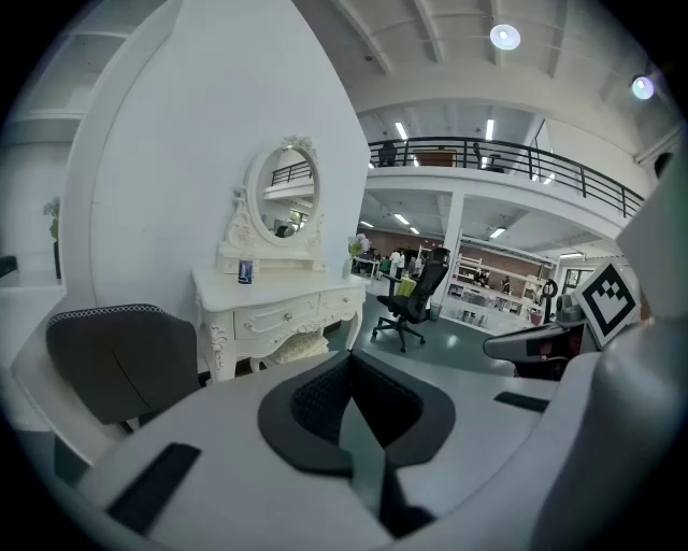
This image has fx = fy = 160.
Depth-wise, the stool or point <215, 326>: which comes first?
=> point <215, 326>
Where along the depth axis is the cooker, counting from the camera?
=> can't see any cooker
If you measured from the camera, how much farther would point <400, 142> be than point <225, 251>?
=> roughly 250.3 centimetres
